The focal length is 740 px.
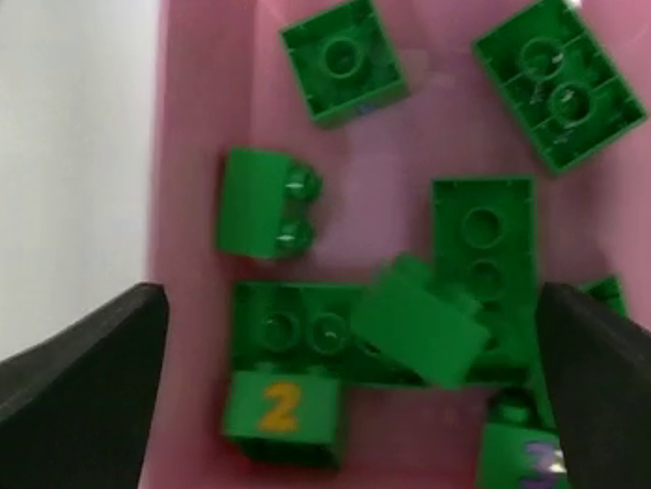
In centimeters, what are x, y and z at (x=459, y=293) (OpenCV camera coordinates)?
(3.9, 1.4, 21.0)

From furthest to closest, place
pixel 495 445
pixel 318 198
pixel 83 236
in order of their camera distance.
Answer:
1. pixel 83 236
2. pixel 318 198
3. pixel 495 445

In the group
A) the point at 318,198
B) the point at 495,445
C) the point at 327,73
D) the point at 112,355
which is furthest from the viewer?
the point at 318,198

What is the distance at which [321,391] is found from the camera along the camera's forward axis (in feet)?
0.707

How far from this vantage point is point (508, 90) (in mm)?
215

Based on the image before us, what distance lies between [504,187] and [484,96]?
0.109 feet

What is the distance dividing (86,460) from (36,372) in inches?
0.58

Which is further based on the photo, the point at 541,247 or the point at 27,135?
the point at 27,135

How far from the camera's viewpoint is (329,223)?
0.244m

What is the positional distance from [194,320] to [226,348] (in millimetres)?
25

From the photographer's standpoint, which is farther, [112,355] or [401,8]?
[401,8]

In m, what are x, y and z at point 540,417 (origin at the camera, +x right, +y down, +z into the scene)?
(0.061, 0.048, 0.207)

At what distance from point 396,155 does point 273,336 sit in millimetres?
70

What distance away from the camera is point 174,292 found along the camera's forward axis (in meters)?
0.198

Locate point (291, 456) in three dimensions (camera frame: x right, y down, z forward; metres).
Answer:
(-0.010, 0.063, 0.225)

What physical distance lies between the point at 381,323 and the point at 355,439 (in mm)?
53

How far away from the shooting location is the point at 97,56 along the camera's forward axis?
0.267 m

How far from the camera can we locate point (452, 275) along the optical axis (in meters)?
0.223

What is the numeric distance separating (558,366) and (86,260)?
0.186 m

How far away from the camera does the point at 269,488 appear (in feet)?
0.710

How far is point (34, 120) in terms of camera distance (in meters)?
0.272

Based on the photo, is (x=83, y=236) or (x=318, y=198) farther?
(x=83, y=236)

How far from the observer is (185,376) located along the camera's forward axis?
0.673ft
